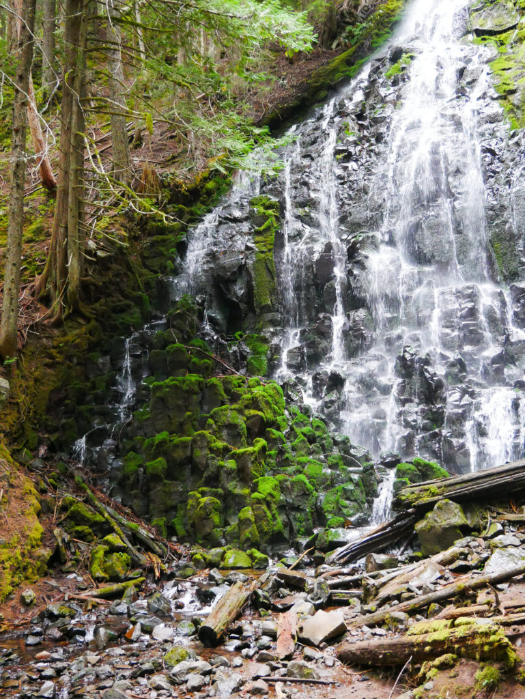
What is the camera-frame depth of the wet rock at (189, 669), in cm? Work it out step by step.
Edge pixels: (169, 675), (210, 664)
True size across the view ≈ 32.7 cm
Size in the image = √((210 − 169)² + (675 − 664)²) = 42 px
Focal length ≈ 500 px
Depth = focal length × true size / size in the image = 500 × 32.7 / 42 = 389.3 cm
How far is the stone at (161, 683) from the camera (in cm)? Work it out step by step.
Edge pixels: (148, 684), (172, 686)
True size across the view ≈ 17.6 cm
Size in the image = √((172 − 148)² + (686 − 684)²) = 24 px
Depth = focal length × true size / size in the image = 500 × 17.6 / 24 = 366.7 cm
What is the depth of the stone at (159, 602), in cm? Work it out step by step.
Edge pixels: (159, 592), (159, 615)
True size across the view ≈ 25.2 cm
Size in the image = 615 − 592 = 23 px
Depth = focal length × true size / size in the image = 500 × 25.2 / 23 = 547.8 cm
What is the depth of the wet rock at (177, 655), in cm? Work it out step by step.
Edge pixels: (164, 664), (194, 650)
True size across the view ≈ 27.8 cm
Size in the image = √((194 − 164)² + (664 − 650)²) = 33 px
Depth = focal length × true size / size in the image = 500 × 27.8 / 33 = 421.2 cm
